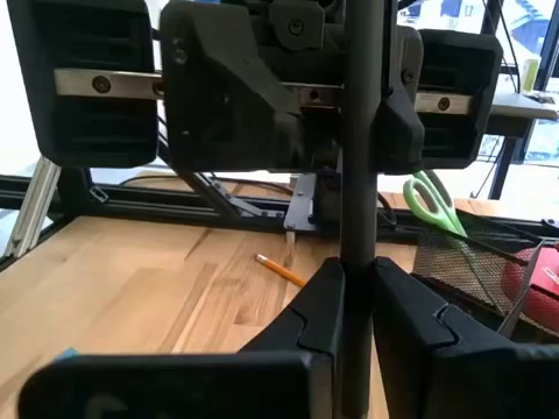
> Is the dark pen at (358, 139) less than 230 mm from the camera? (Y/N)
Y
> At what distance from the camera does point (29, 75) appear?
142 mm
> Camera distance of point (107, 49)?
145 mm
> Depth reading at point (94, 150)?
153 mm
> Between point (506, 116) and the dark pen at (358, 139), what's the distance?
762 mm
